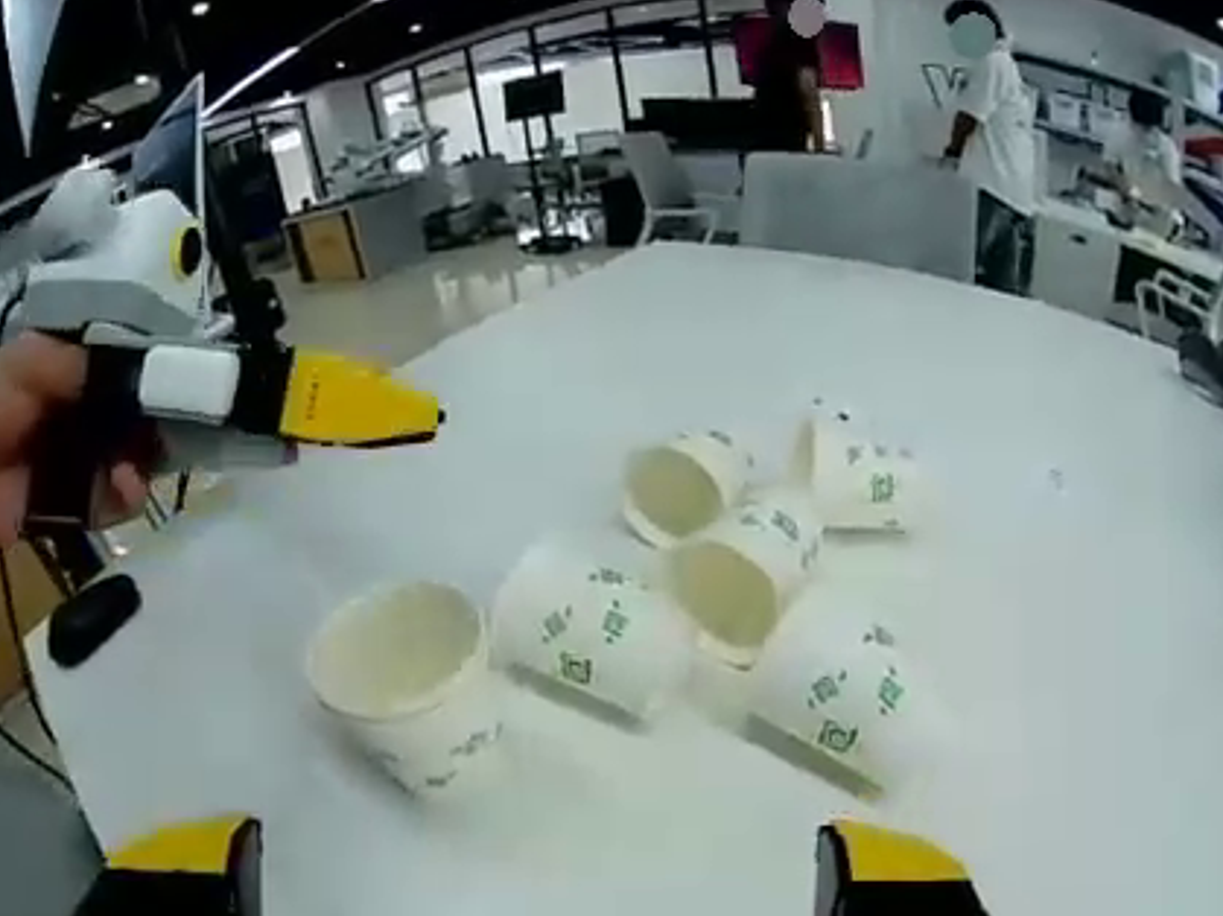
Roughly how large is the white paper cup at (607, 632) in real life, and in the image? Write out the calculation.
Actual size ≈ 9.2 cm
Edges: (503, 588), (686, 665)
Size in the image = √((686 − 503)² + (665 − 588)²) = 199 px
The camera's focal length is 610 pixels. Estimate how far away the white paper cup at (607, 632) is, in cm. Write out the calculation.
Distance from the camera = focal length × actual size ÷ size in the image = 610 × 9.2 ÷ 199 = 28.2 cm
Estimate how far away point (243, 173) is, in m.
4.63
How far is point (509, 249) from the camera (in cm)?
438.0
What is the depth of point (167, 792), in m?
0.28
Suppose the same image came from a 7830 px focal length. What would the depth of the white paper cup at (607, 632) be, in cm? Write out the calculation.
Distance from the camera = focal length × actual size ÷ size in the image = 7830 × 9.2 ÷ 199 = 362.0 cm
